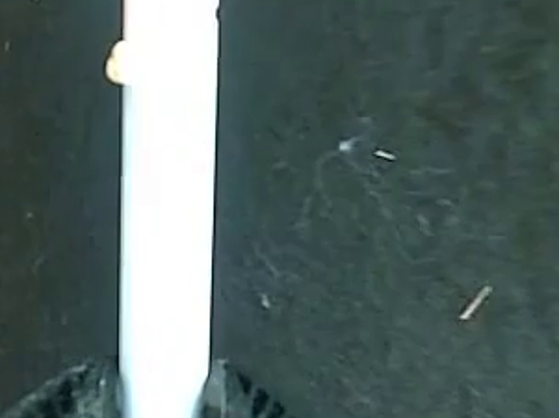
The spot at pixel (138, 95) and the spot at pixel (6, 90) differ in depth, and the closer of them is the spot at pixel (138, 95).
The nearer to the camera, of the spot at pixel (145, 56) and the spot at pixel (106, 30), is the spot at pixel (145, 56).
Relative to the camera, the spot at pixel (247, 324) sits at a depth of 17.4 centimeters.
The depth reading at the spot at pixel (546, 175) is 17.5 centimeters.
